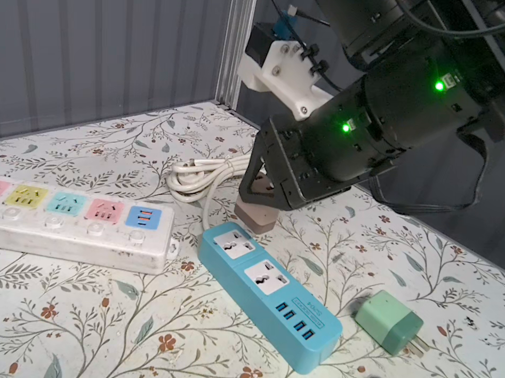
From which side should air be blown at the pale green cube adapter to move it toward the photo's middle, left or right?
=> right
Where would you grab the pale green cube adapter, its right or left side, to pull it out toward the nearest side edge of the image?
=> right
